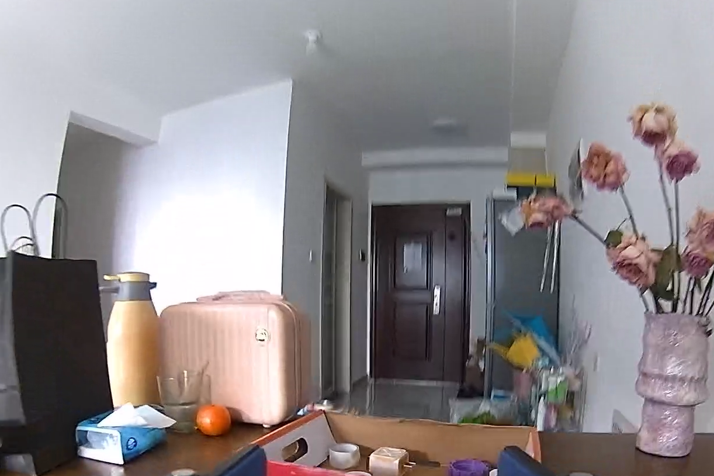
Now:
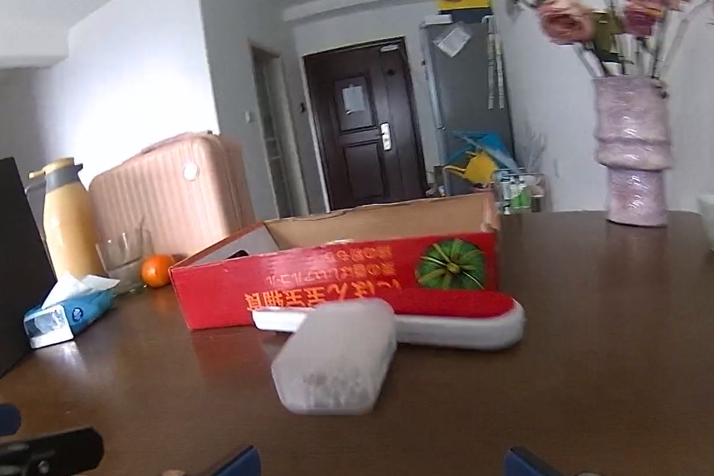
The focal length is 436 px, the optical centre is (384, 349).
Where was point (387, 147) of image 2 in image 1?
[436, 311]
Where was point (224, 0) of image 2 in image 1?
[311, 133]
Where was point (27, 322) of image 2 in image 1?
[79, 431]
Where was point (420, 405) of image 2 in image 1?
out of view
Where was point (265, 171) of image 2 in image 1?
[317, 313]
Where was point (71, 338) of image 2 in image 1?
[121, 463]
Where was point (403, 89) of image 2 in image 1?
[461, 255]
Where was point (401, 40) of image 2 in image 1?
[467, 205]
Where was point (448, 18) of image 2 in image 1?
[514, 195]
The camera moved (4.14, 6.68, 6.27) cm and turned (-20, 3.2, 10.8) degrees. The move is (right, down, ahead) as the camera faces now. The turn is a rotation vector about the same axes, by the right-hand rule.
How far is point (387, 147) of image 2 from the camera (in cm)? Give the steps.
In image 1: (436, 311)
Lens distortion: too large to triangulate
Estimated depth ≈ 450.9 cm
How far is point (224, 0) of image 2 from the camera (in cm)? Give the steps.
In image 1: (311, 133)
Lens distortion: too large to triangulate
Estimated depth ≈ 238.4 cm
